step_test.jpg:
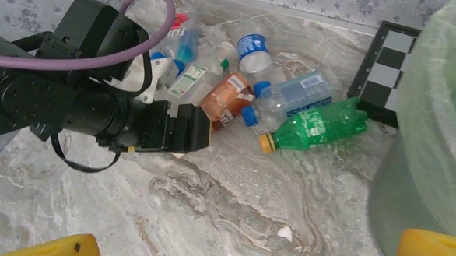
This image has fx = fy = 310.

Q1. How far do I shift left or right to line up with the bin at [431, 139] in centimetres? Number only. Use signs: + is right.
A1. 11.2

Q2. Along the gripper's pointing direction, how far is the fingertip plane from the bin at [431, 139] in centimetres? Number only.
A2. 9.3

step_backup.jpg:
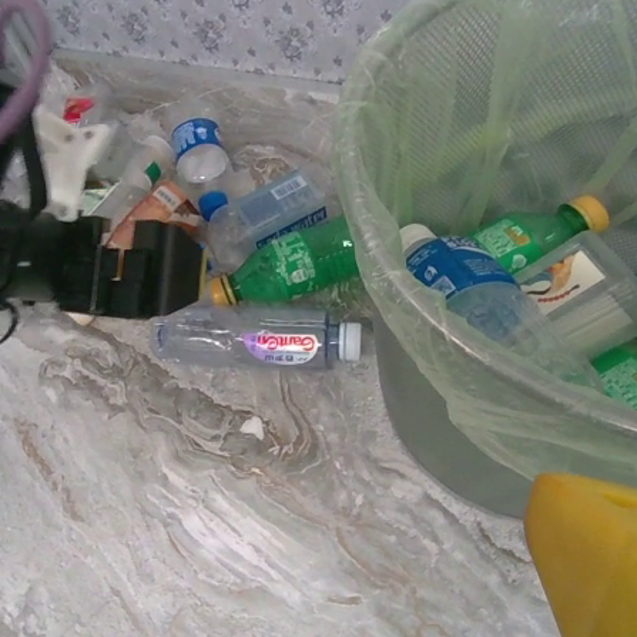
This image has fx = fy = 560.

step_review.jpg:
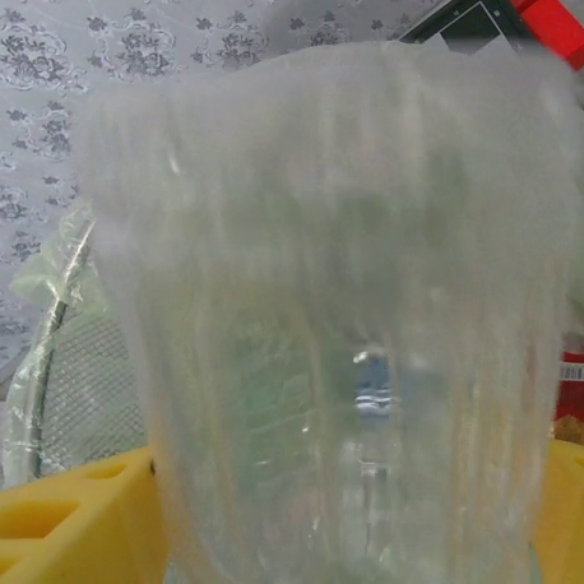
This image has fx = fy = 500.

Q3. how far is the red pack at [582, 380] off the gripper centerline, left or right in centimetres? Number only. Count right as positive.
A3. 15.4

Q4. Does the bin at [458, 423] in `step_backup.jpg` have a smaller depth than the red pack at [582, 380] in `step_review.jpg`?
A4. yes

